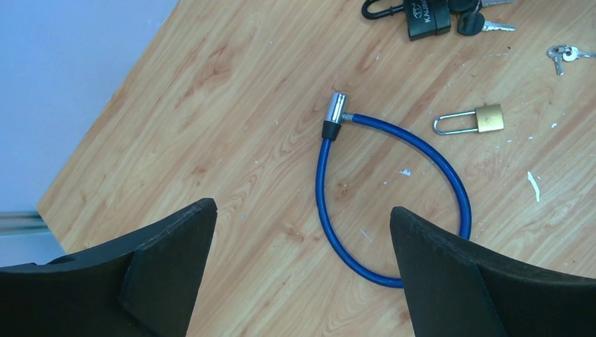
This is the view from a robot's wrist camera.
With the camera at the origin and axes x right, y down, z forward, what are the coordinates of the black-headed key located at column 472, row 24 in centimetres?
[20.5, -17.8, 36.3]
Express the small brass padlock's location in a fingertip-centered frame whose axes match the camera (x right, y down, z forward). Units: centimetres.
[21.4, -8.6, 19.5]
